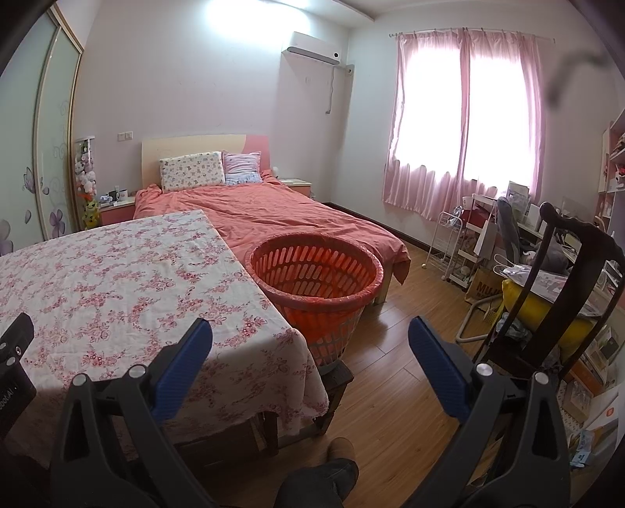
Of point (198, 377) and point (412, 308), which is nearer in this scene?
point (198, 377)

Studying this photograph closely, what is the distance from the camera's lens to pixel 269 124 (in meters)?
2.635

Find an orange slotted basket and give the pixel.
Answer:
(316, 281)

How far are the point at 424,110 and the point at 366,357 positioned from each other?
98.80 inches

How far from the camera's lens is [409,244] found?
8.768 ft

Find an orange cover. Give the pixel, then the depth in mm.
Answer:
[281, 218], 1480 mm

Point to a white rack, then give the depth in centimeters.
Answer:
(449, 242), 213.6 centimeters

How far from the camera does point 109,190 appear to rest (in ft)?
5.963

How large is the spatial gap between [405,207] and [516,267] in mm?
1956

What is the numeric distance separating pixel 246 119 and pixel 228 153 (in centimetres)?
51.3

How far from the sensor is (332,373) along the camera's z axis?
0.536 meters

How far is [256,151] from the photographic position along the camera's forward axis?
8.498 ft

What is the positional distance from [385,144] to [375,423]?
2.882 metres

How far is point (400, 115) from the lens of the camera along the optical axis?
2.328 metres

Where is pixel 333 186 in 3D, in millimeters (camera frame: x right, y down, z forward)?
(338, -1054, 3543)

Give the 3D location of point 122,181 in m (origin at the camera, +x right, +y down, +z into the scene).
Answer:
(-2.014, -0.785, 1.881)

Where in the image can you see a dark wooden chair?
(570,294)

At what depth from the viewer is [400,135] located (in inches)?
95.31

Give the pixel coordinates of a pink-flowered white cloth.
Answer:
[102,273]

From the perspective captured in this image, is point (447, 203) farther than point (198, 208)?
Yes

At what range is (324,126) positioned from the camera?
3.077 meters
